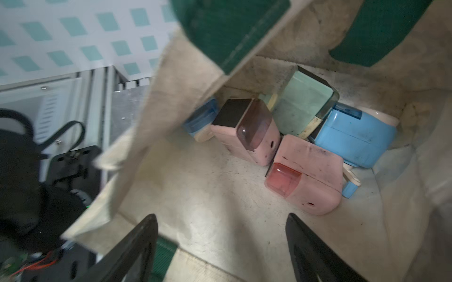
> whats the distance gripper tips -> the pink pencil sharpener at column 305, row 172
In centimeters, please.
About 12.7 cm.
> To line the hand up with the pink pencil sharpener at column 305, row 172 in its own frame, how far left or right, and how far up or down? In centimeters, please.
Right 9.2 cm, then down 2.5 cm.
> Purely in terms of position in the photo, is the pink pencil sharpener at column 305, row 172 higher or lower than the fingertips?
Higher.
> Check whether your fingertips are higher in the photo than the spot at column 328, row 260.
Yes.
